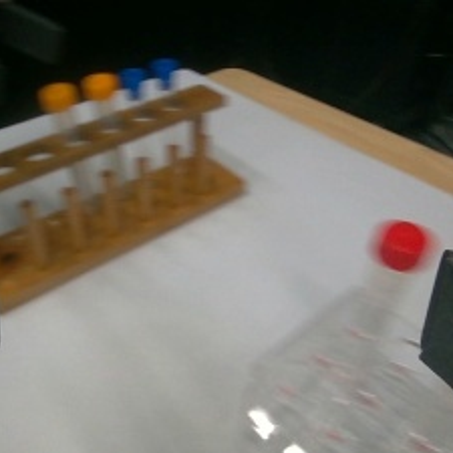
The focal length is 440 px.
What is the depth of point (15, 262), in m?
0.33
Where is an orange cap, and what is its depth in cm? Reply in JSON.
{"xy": [57, 95], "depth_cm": 29.4}
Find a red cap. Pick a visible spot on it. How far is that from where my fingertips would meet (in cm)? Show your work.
Where the fingertips would meet: at (198, 266), depth ≈ 11.2 cm
Red cap: at (403, 238), depth ≈ 17.5 cm
Forward = object depth − fingertip depth = 17.5 − 11.2 = 6.3 cm
Right of the fingertips ≈ 8.7 cm
Down from the fingertips ≈ -0.7 cm
Total distance = √(forward² + right² + down²) = √(6.3² + 8.7² + (-0.7)²) = 10.8 cm
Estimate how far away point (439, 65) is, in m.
1.44
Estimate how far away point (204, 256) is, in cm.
35.1
